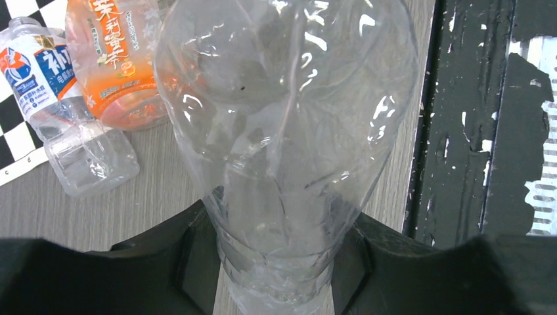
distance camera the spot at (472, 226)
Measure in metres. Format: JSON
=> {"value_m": 0.276}
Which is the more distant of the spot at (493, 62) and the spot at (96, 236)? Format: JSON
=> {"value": "spot at (96, 236)"}
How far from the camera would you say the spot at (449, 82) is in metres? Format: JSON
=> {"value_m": 0.277}
